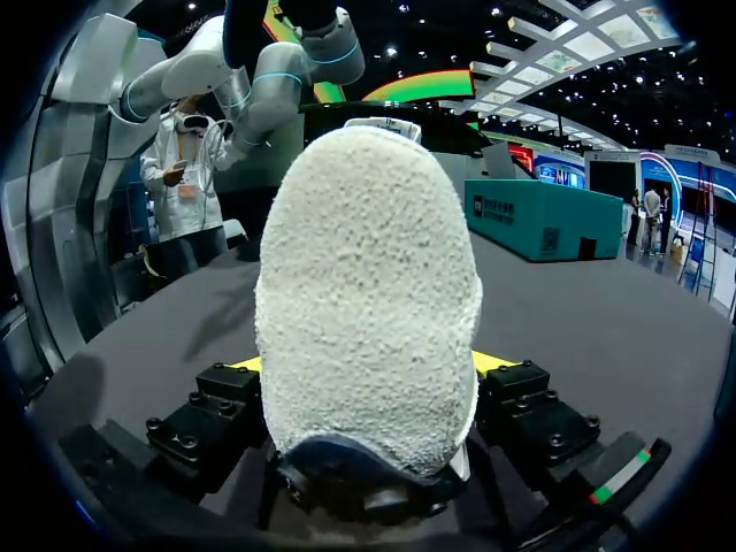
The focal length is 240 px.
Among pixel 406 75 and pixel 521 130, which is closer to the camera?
pixel 406 75

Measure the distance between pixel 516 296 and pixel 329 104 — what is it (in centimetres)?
268.1

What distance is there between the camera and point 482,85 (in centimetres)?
503.3

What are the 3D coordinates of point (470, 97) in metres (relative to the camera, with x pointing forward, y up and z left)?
(4.891, 4.431, -2.644)

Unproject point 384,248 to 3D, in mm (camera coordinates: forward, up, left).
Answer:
(52, 4, -3)

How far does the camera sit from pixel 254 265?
1.301ft

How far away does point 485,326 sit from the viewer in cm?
19.8

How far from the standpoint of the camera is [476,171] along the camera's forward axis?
91.83 inches

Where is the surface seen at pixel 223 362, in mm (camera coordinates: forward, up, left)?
(155, -76, 115)

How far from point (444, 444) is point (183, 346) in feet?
0.741

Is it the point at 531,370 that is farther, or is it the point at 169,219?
the point at 169,219

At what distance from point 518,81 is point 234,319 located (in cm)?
794.0

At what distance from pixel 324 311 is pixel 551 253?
1.458ft

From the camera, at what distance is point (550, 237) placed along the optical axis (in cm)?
33.7

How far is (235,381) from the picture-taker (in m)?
0.067

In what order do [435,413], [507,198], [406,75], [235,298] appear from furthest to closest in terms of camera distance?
[406,75]
[507,198]
[235,298]
[435,413]

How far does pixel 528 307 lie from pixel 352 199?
0.812ft

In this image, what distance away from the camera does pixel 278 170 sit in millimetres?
2396

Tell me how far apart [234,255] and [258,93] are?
331 mm

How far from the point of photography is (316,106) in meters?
2.182

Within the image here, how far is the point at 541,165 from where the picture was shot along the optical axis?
5.347 metres

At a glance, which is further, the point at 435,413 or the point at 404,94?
the point at 404,94

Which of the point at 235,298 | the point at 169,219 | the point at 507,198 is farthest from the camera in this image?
the point at 169,219
